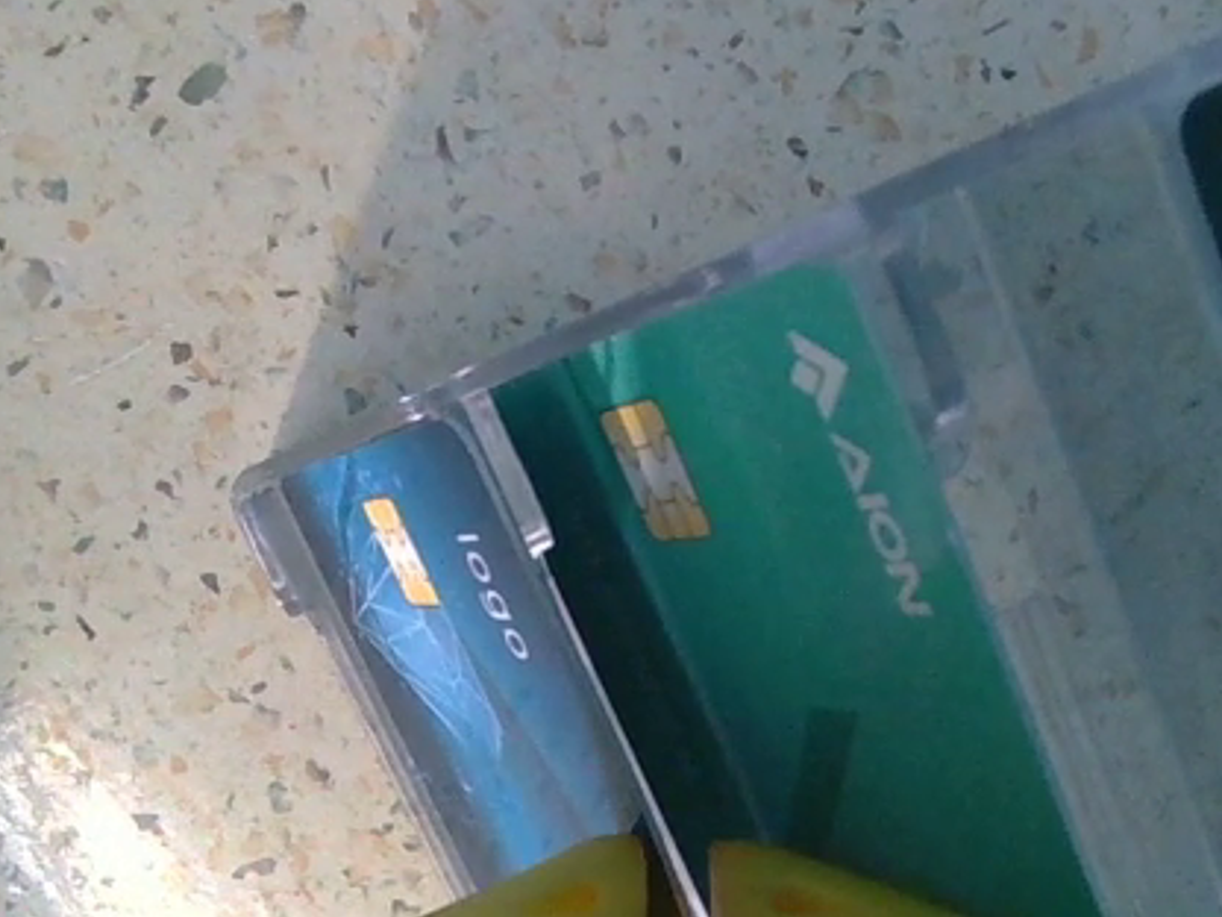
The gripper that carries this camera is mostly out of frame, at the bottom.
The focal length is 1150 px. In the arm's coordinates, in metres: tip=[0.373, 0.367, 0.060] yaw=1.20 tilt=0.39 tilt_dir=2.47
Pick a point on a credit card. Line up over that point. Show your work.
Credit card: pixel (459, 668)
Where the gripper would land: (637, 725)
Gap right in the picture ~ -0.018 m
Gap up in the picture ~ 0.014 m
Picture right, in the arm's axes = (cos(yaw), sin(yaw)) = (cos(1.20), sin(1.20)) = (0.362, 0.932)
Picture up, in the arm's axes = (-sin(yaw), cos(yaw)) = (-0.932, 0.362)
Move = gap right * picture right + gap up * picture up = -0.018 * (0.362, 0.932) + 0.014 * (-0.932, 0.362) = (-0.020, -0.012) m
New position = tip + move = (0.373, 0.367) + (-0.020, -0.012) = (0.353, 0.355) m
Distance to move = sqrt((-0.020)**2 + (-0.012)**2) = 0.023 m
Lined up before moving (within 0.02 m)? 0.023 >= 0.02, so no
